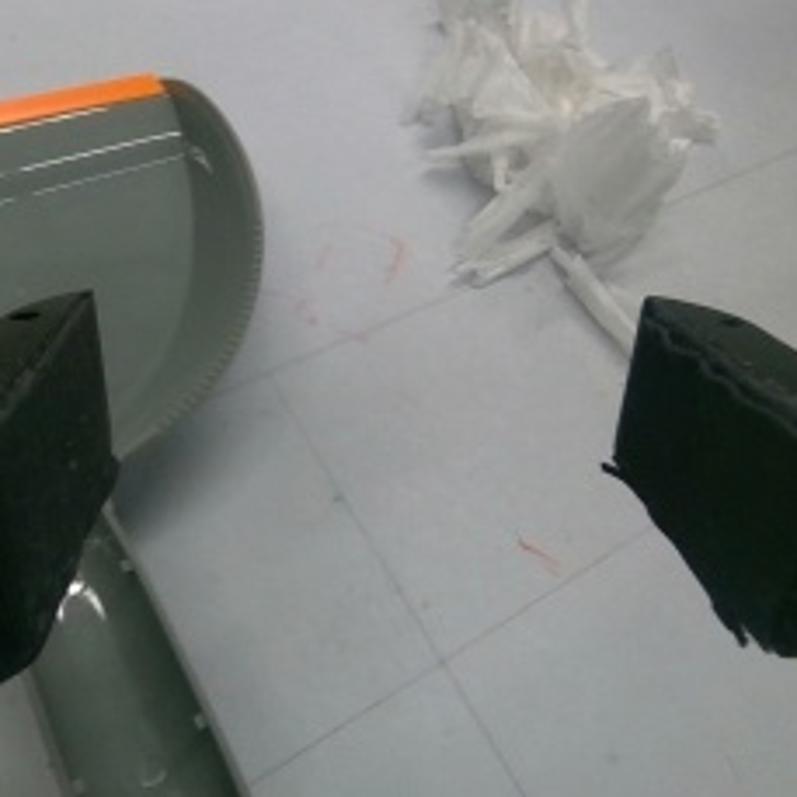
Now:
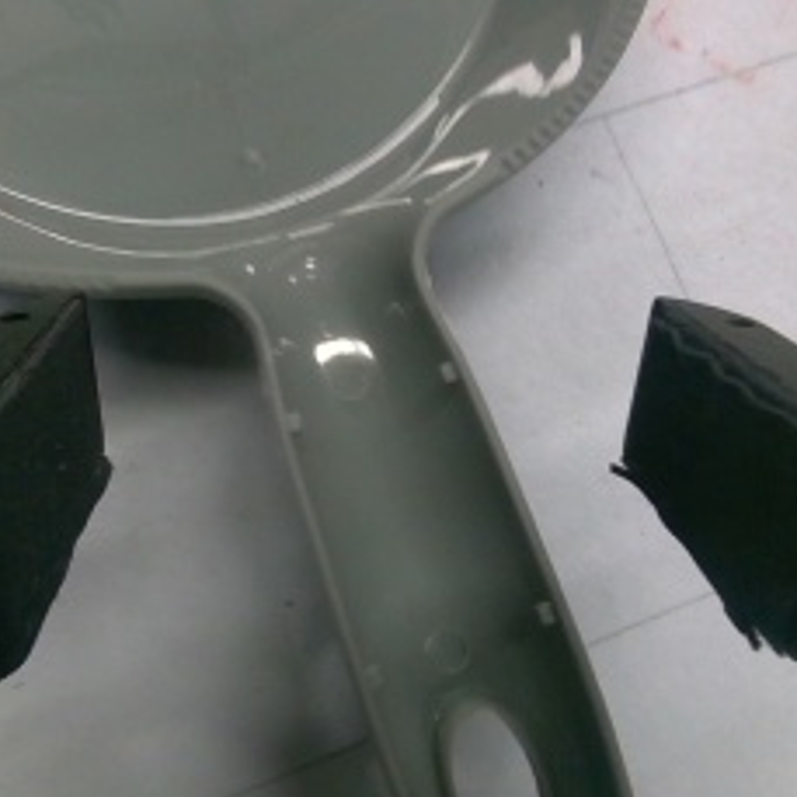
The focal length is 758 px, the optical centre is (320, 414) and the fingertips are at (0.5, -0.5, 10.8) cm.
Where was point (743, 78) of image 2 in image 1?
[360, 339]
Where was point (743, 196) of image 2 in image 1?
[369, 417]
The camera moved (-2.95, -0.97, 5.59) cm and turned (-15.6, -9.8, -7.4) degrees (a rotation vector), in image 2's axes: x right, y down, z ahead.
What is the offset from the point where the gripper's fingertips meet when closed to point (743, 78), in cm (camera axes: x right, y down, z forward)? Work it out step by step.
Match in image 1: (360, 339)
Lens distortion: small
Corrected for the turn = (360, 339) rotated by (15.6, 9.8, 7.4) degrees = (525, 130)
Parallax in x = 525 - 743 = -218 px
Pixels from centre = 525 - 320 = 205 px
Depth = (focal length × move right - pixels from centre × move ahead) / parallax = (758 × (-2.95) - 205 × 5.59) / (-218) = (-2236.1 - 1145.95) / (-218) = -3382.05 / (-218) = 15.5 cm
Right of the camera = (x - centre x) × depth / focal length = (743 - 320) × 15.5 / 758 = 8.6 cm
Down from the camera = (y - centre y) × depth / focal length = (78 - 414) × 15.5 / 758 = -6.9 cm
From the fingertips = (right, down, depth) - fingertips = (8.6, -6.9, 15.5) - (0.5, -0.5, 10.8) = (8.1, -6.4, 4.7) cm
Would closing now pinch that exact spot? no
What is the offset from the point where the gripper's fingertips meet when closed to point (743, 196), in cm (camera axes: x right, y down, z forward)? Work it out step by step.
Match in image 1: (369, 417)
Lens distortion: small
Corrected for the turn = (369, 417) rotated by (15.6, 9.8, 7.4) degrees = (520, 219)
Parallax in x = 520 - 743 = -223 px
Pixels from centre = 520 - 320 = 200 px
Depth = (focal length × move right - pixels from centre × move ahead) / parallax = (758 × (-2.95) - 200 × 5.59) / (-223) = (-2236.1 - 1118) / (-223) = -3354.1 / (-223) = 15.0 cm
Right of the camera = (x - centre x) × depth / focal length = (743 - 320) × 15.0 / 758 = 8.4 cm
Down from the camera = (y - centre y) × depth / focal length = (196 - 414) × 15.0 / 758 = -4.3 cm
From the fingertips = (right, down, depth) - fingertips = (8.4, -4.3, 15.0) - (0.5, -0.5, 10.8) = (7.9, -3.8, 4.2) cm
Would closing now pinch that exact spot? no
